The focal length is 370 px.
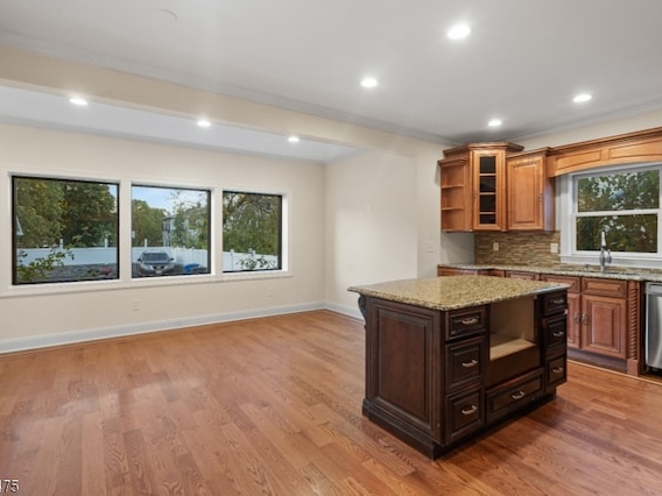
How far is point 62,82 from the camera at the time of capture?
8.80 feet

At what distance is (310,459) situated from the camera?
2161 millimetres

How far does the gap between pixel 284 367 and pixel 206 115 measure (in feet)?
8.21

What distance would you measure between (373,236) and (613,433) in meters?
3.74

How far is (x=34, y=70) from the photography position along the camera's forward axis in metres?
2.59

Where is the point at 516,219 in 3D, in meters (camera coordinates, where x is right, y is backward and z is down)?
(2.33, -4.63, -0.36)

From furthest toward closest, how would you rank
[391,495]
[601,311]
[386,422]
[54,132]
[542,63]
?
[54,132]
[601,311]
[542,63]
[386,422]
[391,495]

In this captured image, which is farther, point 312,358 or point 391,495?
point 312,358

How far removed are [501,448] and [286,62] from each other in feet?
10.2

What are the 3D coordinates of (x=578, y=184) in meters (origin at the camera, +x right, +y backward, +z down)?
(2.96, -4.42, -0.76)

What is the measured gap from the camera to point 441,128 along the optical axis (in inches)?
185

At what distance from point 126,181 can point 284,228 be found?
8.21 feet

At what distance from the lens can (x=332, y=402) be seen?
290 centimetres

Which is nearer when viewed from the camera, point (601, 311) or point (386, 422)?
point (386, 422)

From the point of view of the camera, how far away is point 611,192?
13.6 feet

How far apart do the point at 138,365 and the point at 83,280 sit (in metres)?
1.73

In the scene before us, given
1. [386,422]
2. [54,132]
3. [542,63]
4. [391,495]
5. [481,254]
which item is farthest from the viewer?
[481,254]

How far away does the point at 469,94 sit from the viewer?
3597 mm

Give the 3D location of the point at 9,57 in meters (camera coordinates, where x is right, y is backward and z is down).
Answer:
(-2.21, -2.51, -1.31)

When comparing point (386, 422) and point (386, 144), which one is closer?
point (386, 422)

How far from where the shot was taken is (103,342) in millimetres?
4490

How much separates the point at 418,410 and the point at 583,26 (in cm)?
271

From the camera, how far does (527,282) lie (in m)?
2.93
